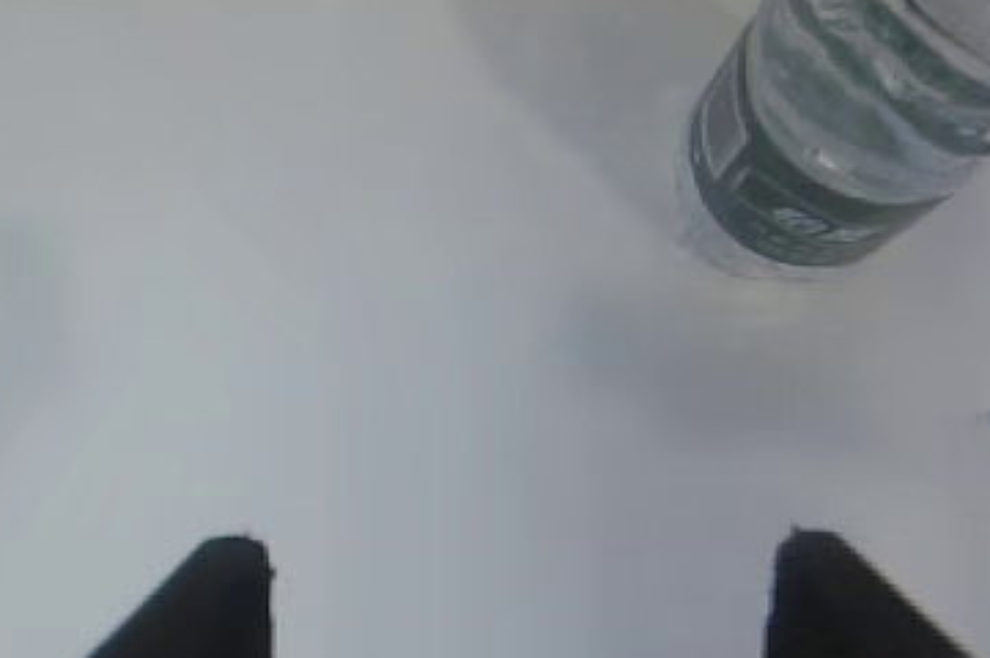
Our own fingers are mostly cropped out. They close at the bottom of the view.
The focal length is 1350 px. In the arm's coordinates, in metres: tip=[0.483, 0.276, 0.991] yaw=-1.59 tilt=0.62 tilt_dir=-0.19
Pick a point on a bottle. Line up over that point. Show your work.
Bottle: pixel (936, 12)
Where the gripper would land: (403, 619)
Gap right in the picture ≈ 0.082 m
Gap up in the picture ≈ 0.102 m
Picture right, in the arm's axes = (cos(yaw), sin(yaw)) = (cos(-1.59), sin(-1.59)) = (-0.019, -1.000)
Picture up, in the arm's axes = (-sin(yaw), cos(yaw)) = (1.000, -0.019)
Move = gap right · picture right + gap up · picture up = 0.082 · (-0.019, -1.000) + 0.102 · (1.000, -0.019) = (0.100, -0.084) m
Goal = tip + move = (0.483, 0.276) + (0.100, -0.084) = (0.583, 0.192) m
Length of the move = √(0.100² + (-0.084)²) = 0.131 m
Lined up already (within 0.02 m)? 0.131 ≥ 0.02, so no
